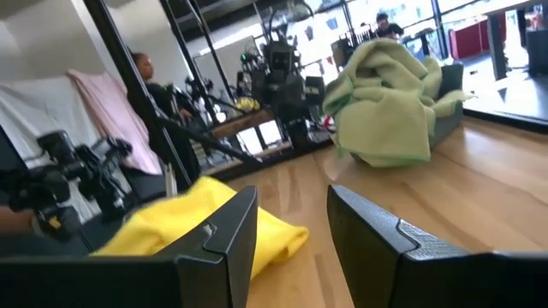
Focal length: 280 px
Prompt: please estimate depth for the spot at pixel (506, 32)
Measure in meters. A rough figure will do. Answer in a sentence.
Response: The distance between the lens and the spot at pixel (506, 32) is 3.3 meters.

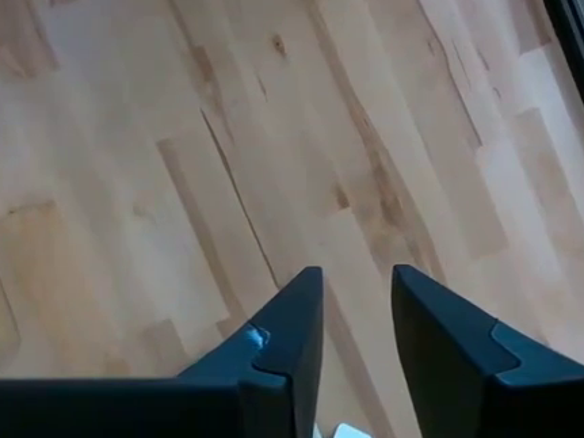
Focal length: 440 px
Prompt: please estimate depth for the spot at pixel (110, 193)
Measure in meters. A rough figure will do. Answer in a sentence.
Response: The distance between the lens and the spot at pixel (110, 193) is 0.4 meters.

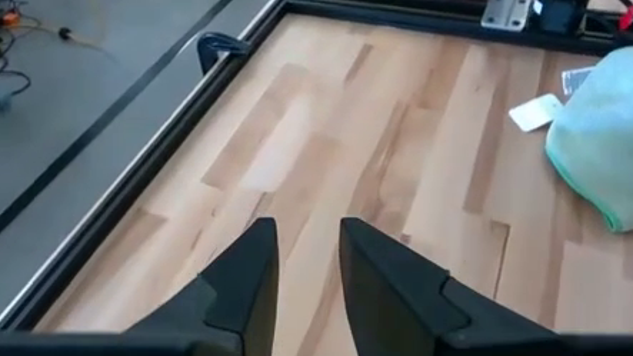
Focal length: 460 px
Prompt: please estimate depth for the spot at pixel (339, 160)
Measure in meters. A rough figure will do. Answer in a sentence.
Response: The distance between the lens and the spot at pixel (339, 160) is 0.5 meters.

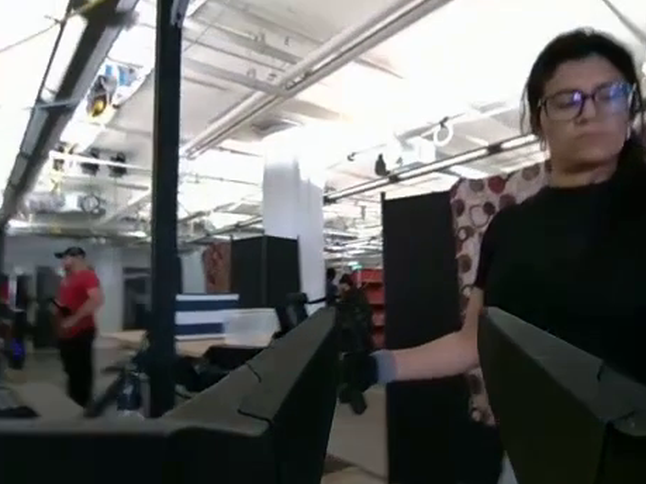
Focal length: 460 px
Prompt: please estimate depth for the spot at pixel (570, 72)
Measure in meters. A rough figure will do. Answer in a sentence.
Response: The distance between the lens and the spot at pixel (570, 72) is 0.7 meters.

